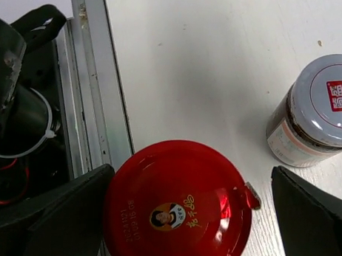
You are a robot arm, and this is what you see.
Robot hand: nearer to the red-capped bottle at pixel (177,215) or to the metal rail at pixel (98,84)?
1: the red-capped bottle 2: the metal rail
1
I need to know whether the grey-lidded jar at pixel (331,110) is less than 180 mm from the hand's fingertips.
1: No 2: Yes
2
